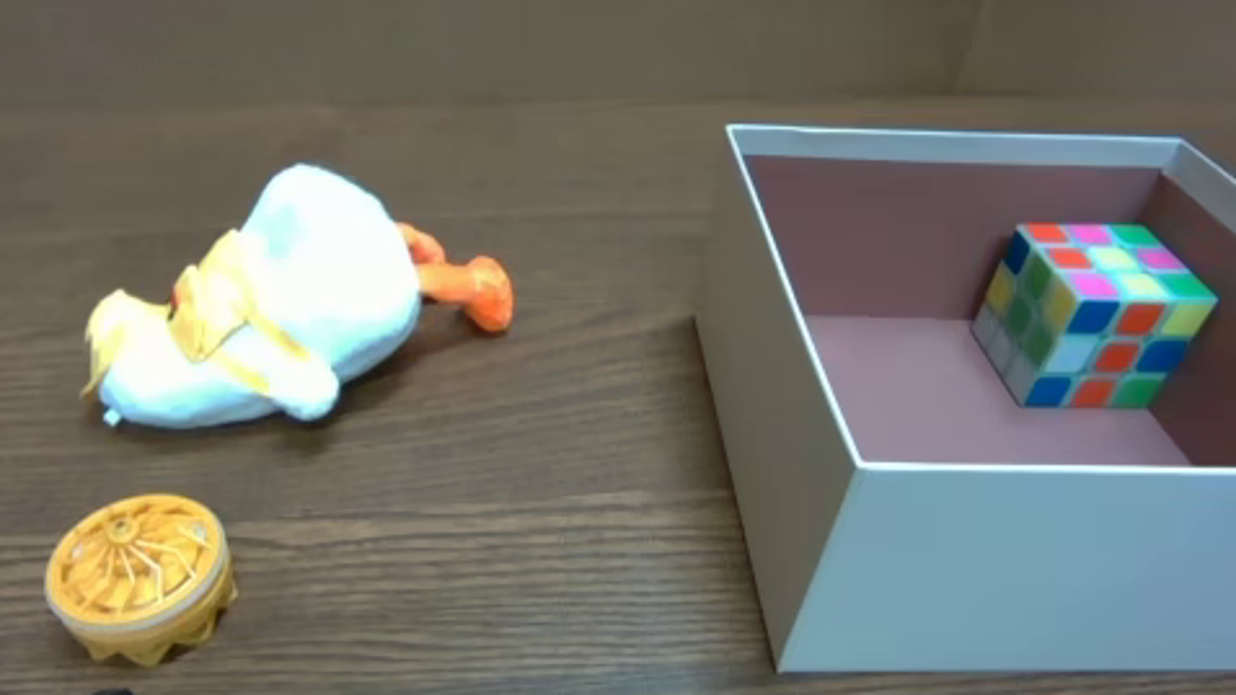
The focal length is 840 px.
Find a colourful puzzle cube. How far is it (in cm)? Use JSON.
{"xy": [1095, 308], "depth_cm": 31.9}
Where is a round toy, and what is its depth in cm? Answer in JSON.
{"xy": [140, 585], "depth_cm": 24.5}
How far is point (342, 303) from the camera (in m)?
0.309
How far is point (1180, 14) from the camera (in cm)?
58.9
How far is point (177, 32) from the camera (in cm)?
52.1
